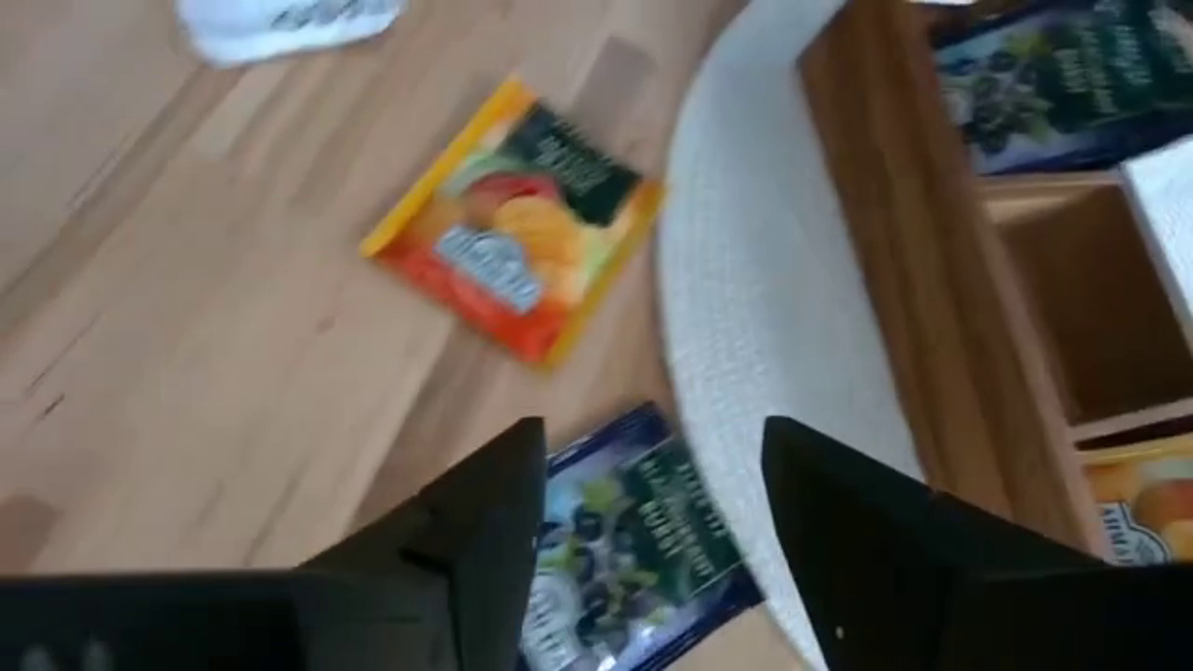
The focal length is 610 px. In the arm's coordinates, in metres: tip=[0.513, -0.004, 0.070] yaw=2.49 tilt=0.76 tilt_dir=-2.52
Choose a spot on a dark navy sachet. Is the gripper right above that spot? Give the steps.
Dark navy sachet: at (625, 548)
Spot straight below the gripper: (574, 486)
Error right in the picture ≈ 0.016 m
Error up in the picture ≈ -0.017 m
Picture right, in the arm's axes = (cos(yaw), sin(yaw)) = (cos(2.49), sin(2.49)) = (-0.795, 0.606)
Picture up, in the arm's axes = (-sin(yaw), cos(yaw)) = (-0.606, -0.795)
Move = error right × picture right + error up × picture up = 0.016 × (-0.795, 0.606) + (-0.017) × (-0.606, -0.795) = (-0.002, 0.023) m
Target = tip + move = (0.513, -0.004) + (-0.002, 0.023) = (0.511, 0.019) m
Distance to move = √((-0.002)² + 0.023²) = 0.023 m
Lined up (within 0.02 m)? 0.023 ≥ 0.02, so no
